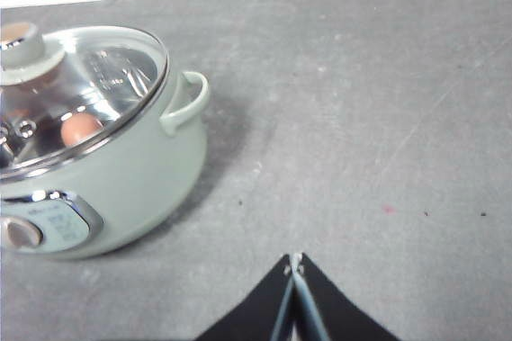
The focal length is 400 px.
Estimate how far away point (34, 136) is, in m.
0.429
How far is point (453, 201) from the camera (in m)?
0.406
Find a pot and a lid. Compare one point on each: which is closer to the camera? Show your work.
Pot: pixel (118, 178), depth ≈ 35.4 cm
Lid: pixel (100, 79), depth ≈ 47.7 cm
Depths: 35.4 < 47.7
Answer: pot
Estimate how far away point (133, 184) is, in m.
0.367
